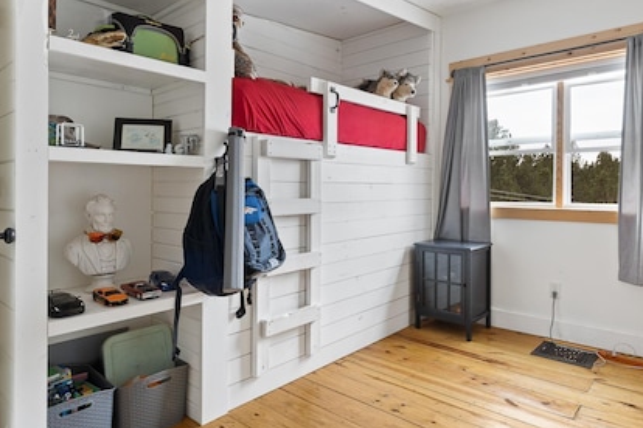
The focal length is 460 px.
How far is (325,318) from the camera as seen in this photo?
9.32 ft

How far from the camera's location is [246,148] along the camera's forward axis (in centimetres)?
233

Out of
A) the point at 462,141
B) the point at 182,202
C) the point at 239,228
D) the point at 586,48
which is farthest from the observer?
the point at 462,141

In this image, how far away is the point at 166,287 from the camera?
2189mm

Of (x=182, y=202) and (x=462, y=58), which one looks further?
(x=462, y=58)

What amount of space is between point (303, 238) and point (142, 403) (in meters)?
1.12

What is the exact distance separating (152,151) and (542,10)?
275 centimetres

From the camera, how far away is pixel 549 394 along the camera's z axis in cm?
236

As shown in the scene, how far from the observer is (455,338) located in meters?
3.25

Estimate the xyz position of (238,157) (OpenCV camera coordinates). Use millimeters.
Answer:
(-338, -239, 1937)

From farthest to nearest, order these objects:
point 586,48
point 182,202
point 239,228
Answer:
point 586,48 → point 182,202 → point 239,228

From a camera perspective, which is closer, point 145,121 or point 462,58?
point 145,121

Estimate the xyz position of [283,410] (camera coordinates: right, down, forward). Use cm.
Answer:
(-18, 96, 232)

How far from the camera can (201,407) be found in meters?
2.20

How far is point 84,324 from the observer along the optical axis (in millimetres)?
1841

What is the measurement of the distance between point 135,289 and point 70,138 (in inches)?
27.5

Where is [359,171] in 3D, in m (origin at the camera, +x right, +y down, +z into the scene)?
(0.26, -0.28, 2.98)

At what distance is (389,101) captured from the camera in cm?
317

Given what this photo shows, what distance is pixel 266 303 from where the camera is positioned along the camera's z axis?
2501 mm

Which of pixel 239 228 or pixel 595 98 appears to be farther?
pixel 595 98

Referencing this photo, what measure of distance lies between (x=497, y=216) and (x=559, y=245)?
48cm

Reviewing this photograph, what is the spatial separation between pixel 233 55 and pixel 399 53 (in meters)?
1.93

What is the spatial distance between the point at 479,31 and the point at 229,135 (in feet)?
7.85
